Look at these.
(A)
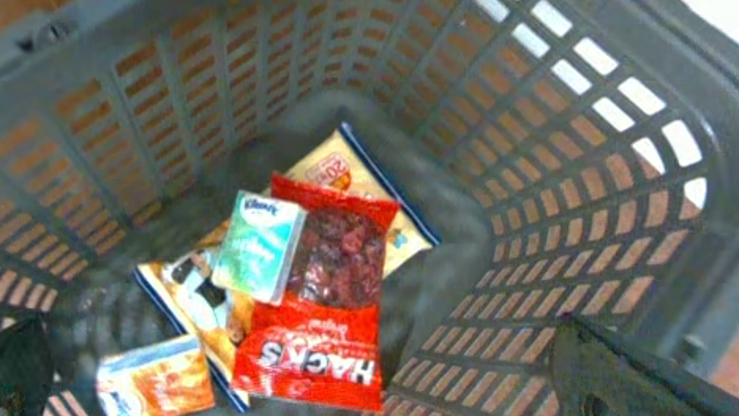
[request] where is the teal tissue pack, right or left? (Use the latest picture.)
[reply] Left.
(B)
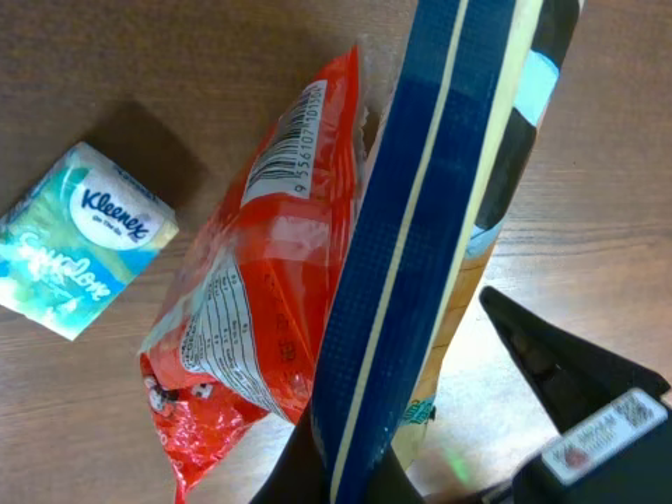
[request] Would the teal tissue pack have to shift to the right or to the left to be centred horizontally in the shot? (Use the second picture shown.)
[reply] Right.
